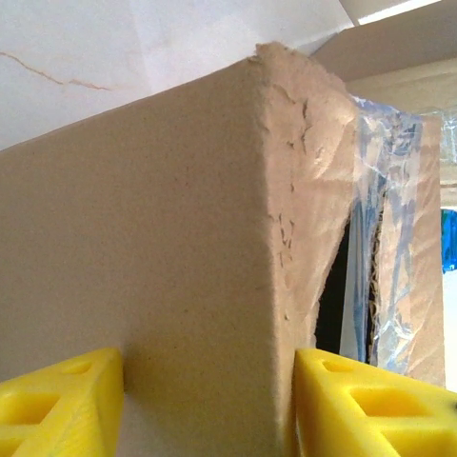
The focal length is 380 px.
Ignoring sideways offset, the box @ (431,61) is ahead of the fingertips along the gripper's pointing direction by 22.6 centimetres.
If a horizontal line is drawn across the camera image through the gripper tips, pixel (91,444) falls below it.
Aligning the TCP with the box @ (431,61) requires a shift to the right.
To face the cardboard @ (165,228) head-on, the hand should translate 0.9 centimetres left and 3.7 centimetres up.
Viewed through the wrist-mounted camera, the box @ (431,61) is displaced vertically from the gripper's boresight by 6.5 centimetres up.
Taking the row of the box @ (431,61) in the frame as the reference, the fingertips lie below it.
